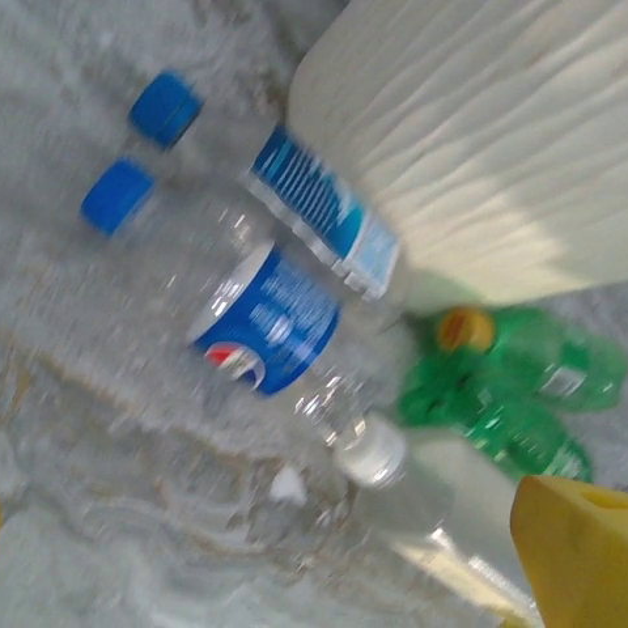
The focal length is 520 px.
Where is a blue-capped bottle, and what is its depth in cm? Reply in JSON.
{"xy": [257, 153], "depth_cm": 22.2}
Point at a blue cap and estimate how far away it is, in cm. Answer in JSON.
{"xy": [169, 105], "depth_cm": 22.1}
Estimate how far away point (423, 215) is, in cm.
26.1
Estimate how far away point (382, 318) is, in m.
0.252
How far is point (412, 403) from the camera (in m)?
0.296
